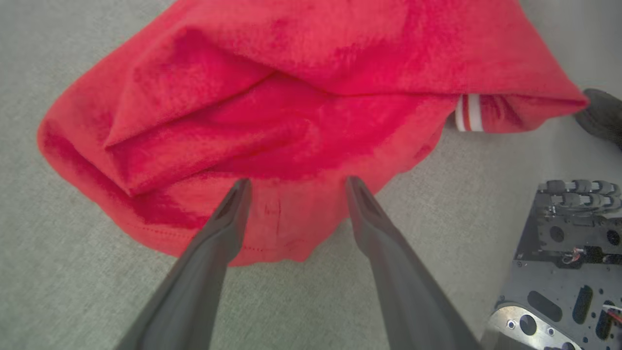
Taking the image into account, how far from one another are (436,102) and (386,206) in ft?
0.21

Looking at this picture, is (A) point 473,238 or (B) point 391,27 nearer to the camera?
(B) point 391,27

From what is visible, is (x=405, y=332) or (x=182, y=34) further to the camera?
(x=182, y=34)

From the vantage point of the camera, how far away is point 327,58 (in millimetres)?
105

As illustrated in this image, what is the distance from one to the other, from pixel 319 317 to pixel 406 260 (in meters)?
0.09

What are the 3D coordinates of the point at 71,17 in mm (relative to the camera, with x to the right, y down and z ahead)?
(-189, -120, 177)

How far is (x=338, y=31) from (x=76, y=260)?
7.07 inches

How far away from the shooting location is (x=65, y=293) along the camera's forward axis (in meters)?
0.12

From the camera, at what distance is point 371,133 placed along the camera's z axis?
129 mm

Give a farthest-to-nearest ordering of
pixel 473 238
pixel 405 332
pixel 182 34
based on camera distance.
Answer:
pixel 473 238
pixel 182 34
pixel 405 332

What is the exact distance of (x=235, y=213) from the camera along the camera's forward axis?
82 mm

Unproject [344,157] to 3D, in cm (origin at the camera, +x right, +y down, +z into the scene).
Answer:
(1.9, -0.5, 12.7)

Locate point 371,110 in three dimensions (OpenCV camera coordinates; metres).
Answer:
(0.035, -0.031, 0.129)

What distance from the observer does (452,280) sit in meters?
0.14

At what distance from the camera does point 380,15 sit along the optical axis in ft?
0.34

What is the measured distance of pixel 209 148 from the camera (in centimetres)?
12.1

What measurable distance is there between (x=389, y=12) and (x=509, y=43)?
6.1 cm

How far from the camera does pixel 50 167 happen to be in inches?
5.43

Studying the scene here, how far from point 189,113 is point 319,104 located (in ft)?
0.23

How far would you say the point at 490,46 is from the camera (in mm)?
109

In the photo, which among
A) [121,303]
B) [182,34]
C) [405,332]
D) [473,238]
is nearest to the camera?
[405,332]

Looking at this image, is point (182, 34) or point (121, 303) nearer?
point (182, 34)

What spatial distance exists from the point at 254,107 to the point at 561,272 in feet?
1.85
